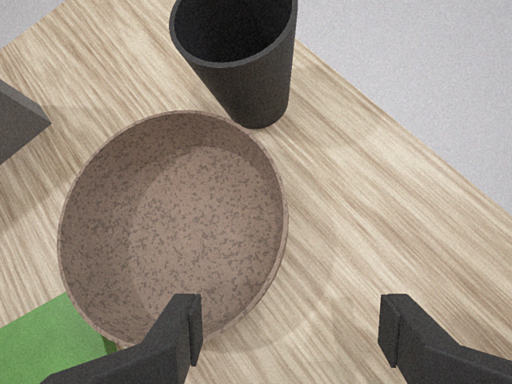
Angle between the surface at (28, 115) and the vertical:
0°
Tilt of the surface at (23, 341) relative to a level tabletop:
0°
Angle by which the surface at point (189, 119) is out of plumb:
2°
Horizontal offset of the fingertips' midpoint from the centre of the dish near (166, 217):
88mm
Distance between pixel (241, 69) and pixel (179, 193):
105mm
